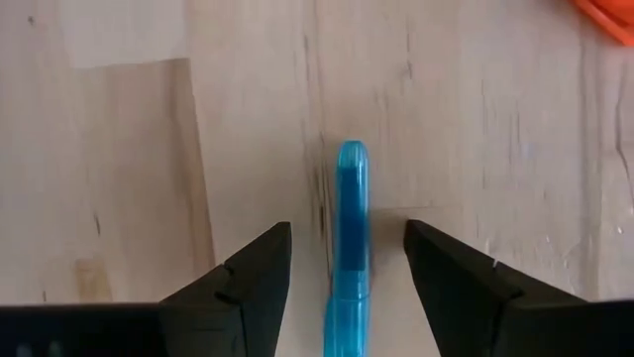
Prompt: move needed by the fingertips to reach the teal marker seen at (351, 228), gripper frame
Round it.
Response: left 0.00 metres / up 0.01 metres / back 0.01 metres

